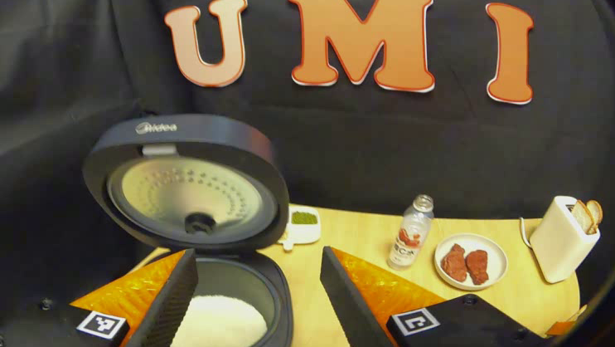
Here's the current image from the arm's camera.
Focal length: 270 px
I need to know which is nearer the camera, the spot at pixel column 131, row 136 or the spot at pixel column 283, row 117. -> The spot at pixel column 131, row 136
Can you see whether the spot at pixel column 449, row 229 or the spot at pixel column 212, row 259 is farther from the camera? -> The spot at pixel column 449, row 229
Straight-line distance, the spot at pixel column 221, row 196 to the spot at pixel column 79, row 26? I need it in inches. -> 36.0 inches
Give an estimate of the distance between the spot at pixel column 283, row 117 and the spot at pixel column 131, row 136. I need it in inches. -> 22.2 inches
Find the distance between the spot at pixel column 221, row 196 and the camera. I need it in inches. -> 11.7 inches
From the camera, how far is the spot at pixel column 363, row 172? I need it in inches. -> 29.2 inches
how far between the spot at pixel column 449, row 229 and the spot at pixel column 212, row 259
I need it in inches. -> 24.0 inches
